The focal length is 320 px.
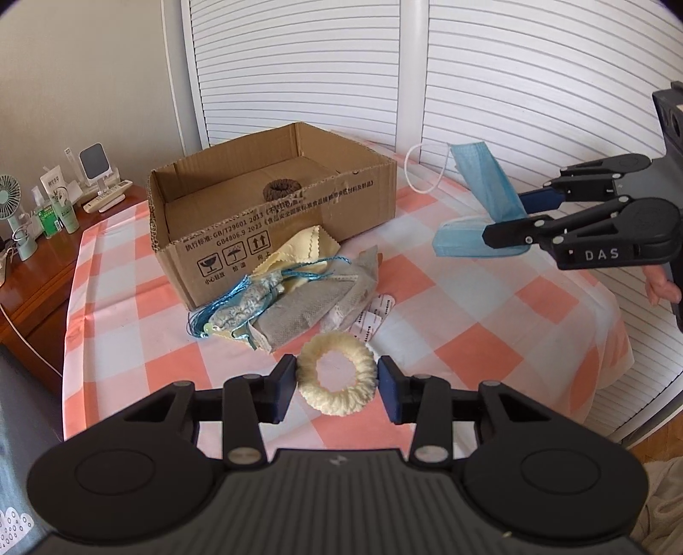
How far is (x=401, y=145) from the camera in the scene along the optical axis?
54.8 cm

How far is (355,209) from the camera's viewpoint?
0.321m

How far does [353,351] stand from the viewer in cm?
15.2

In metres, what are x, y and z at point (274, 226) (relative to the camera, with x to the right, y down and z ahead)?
(-0.058, -0.053, 0.279)

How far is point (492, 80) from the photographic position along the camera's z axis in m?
0.377

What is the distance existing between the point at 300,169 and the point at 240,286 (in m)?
0.254

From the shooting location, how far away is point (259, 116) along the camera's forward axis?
75.4cm

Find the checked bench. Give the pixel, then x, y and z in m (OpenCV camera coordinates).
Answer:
(469, 299), at (0.123, 0.012, 0.283)

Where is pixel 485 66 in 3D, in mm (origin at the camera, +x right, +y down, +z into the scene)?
(226, -341, 369)

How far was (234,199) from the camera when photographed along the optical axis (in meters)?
0.413

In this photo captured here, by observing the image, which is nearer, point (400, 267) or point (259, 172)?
point (400, 267)

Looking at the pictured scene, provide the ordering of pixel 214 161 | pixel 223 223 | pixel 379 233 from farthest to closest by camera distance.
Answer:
1. pixel 214 161
2. pixel 379 233
3. pixel 223 223

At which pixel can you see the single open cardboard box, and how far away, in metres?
[354,205], 0.316 metres

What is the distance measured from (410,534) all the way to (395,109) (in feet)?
2.105

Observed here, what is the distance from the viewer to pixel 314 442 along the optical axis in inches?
7.66

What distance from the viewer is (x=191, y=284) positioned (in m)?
0.261

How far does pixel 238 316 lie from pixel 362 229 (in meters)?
0.171

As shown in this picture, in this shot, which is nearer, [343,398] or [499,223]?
[343,398]

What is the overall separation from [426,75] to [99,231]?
23.38 inches
